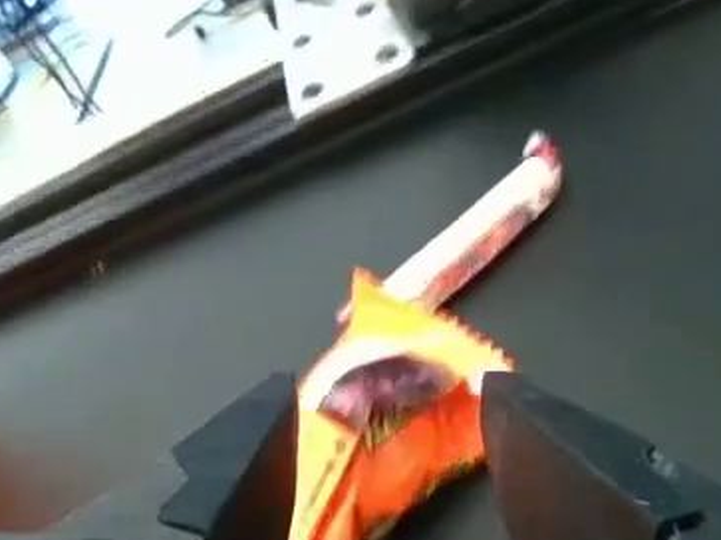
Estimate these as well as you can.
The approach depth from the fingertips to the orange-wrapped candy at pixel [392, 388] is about 2.5 centimetres.
